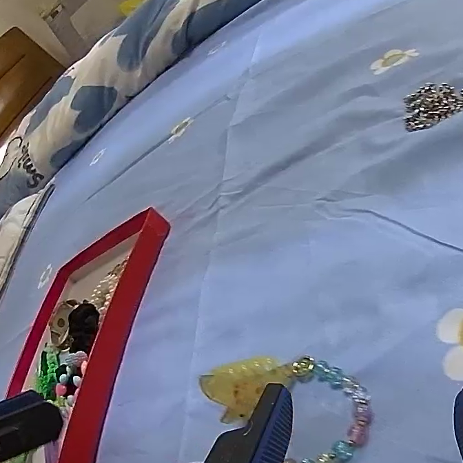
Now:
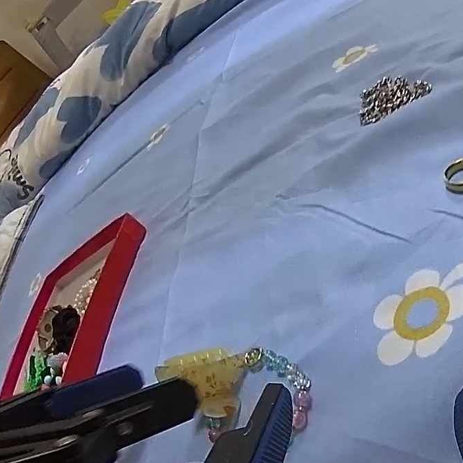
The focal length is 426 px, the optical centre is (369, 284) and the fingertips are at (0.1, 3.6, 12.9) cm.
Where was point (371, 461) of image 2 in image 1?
out of view
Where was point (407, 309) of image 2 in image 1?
out of view
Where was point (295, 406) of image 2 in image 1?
[354, 420]
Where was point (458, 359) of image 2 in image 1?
out of view
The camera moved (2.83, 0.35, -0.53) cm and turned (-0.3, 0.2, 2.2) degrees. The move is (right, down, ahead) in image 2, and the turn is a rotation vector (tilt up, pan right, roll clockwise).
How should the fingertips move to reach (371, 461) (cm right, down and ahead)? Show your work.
In image 1: out of view, so can't triangulate
Depth ≈ 14.4 cm
Right of the camera ≈ 0.1 cm
Down from the camera ≈ 6.4 cm
Offset = (right, down, depth) − fingertips = (0.1, 6.4, 14.4) − (0.1, 3.6, 12.9) = (0.0, 2.8, 1.5) cm
Between the fingers? no
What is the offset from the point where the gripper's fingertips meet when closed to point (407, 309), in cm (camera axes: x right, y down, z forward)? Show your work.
In image 1: out of view, so can't triangulate
Depth ≈ 18.1 cm
Right of the camera = (x − centre x) × depth ÷ focal length = (407 − 369) × 18.1 ÷ 426 = 1.6 cm
Down from the camera = (y − centre y) × depth ÷ focal length = (309 − 284) × 18.1 ÷ 426 = 1.1 cm
Offset = (right, down, depth) − fingertips = (1.6, 1.1, 18.1) − (0.1, 3.6, 12.9) = (1.5, -2.5, 5.2) cm
Between the fingers? no
